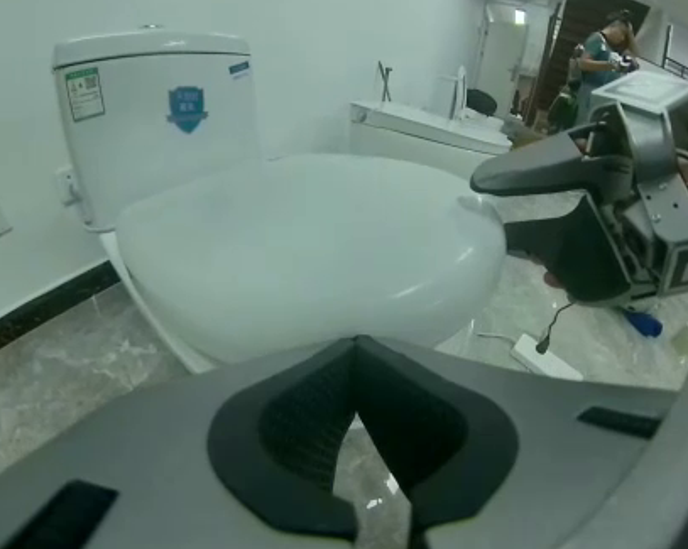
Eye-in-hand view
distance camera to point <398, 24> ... 1127 millimeters
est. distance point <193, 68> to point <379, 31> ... 1397 millimeters
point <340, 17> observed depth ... 807 millimeters
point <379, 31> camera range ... 1043 millimeters
